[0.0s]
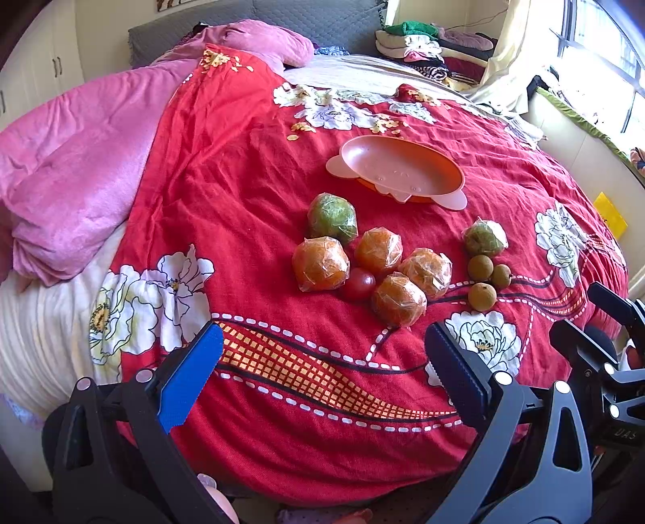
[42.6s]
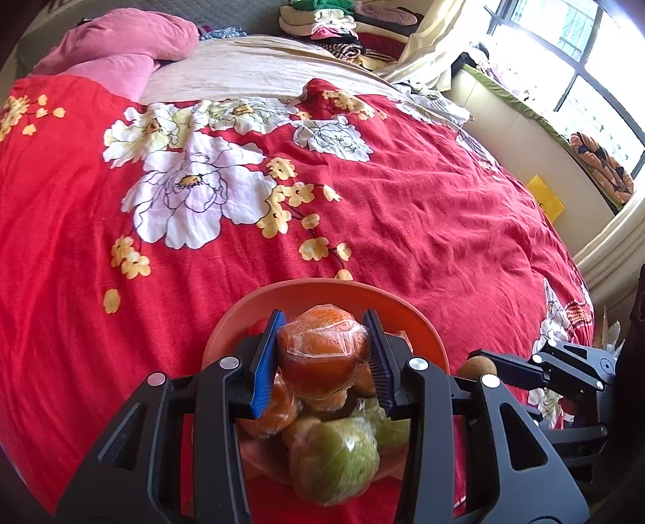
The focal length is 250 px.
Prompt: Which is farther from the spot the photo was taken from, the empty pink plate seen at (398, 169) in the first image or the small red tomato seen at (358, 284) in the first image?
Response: The empty pink plate.

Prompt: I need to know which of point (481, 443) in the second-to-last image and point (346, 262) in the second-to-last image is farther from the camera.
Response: Point (346, 262) in the second-to-last image.

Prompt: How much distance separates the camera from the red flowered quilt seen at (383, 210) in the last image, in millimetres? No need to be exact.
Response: 233 millimetres.

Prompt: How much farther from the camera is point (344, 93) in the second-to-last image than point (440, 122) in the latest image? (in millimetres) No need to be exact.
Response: 72 millimetres.

